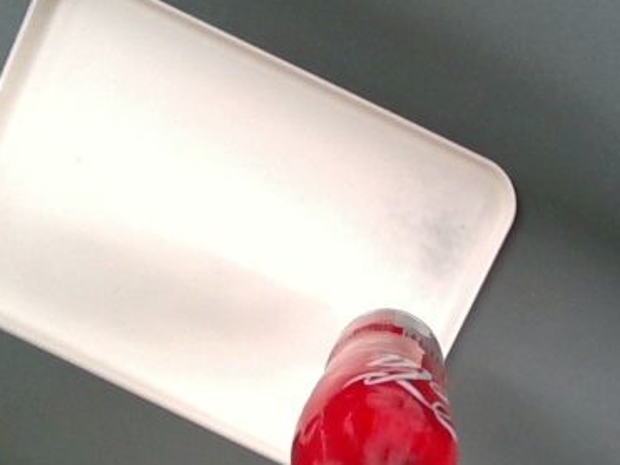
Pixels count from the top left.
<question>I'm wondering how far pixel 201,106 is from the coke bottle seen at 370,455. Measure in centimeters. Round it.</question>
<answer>38 centimeters.</answer>
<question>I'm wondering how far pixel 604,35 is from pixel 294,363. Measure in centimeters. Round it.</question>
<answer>33 centimeters.</answer>
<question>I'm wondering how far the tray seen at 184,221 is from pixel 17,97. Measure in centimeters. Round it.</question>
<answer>15 centimeters.</answer>
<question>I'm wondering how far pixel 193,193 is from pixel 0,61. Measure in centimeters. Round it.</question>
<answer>17 centimeters.</answer>
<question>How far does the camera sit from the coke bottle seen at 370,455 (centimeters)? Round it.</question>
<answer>16 centimeters.</answer>
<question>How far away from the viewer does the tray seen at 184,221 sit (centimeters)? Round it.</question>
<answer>50 centimeters.</answer>
